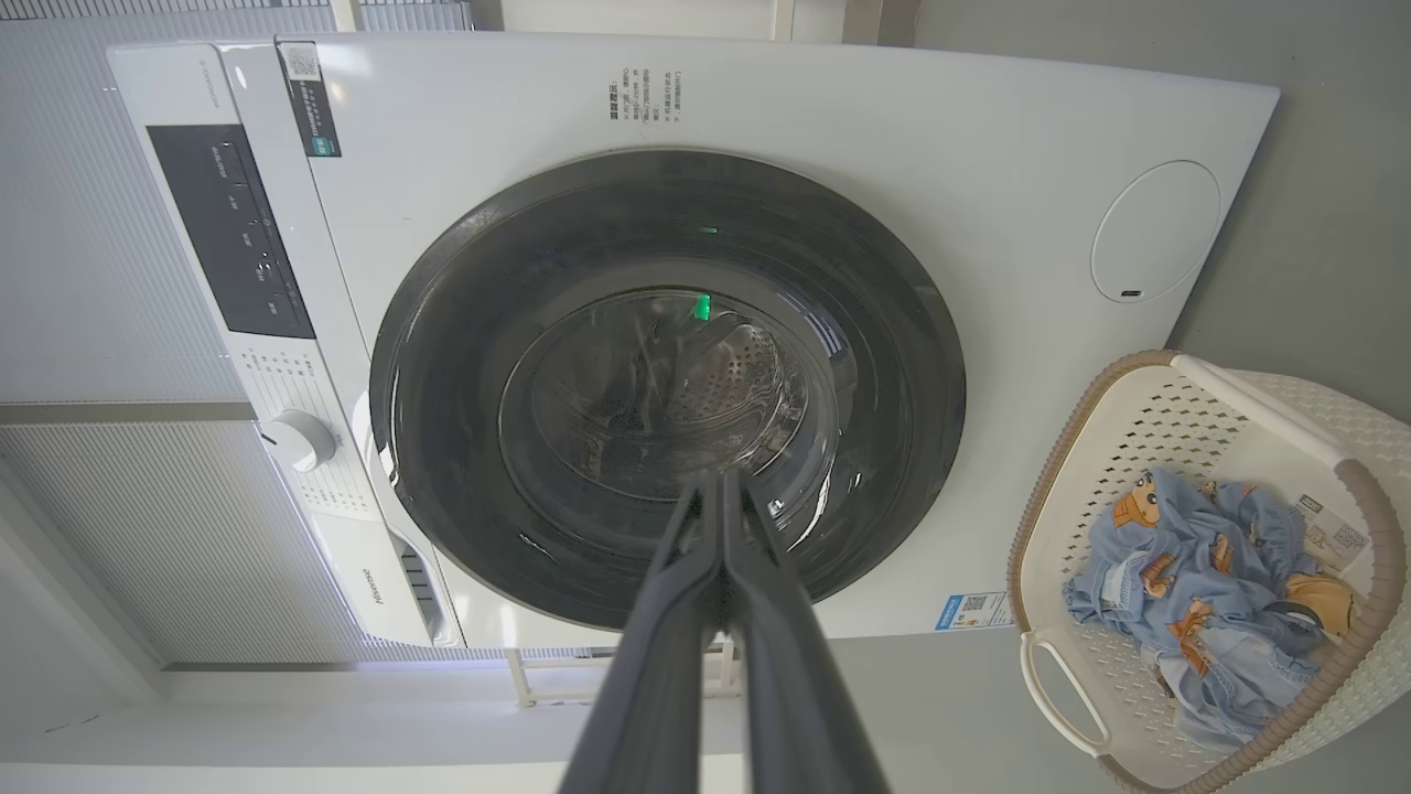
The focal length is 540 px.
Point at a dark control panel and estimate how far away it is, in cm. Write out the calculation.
Location: (233, 231)
Edges: (194, 125), (268, 334)
Size in the image = sqrt((268 - 194)^2 + (334 - 125)^2) = 222 px
Actual size ≈ 14.4 cm
Depth = focal length * actual size / size in the image = 540 * 14.4 / 222 = 35.0 cm
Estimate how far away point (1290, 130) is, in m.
0.359
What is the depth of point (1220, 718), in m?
0.347
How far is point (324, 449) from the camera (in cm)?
45.0
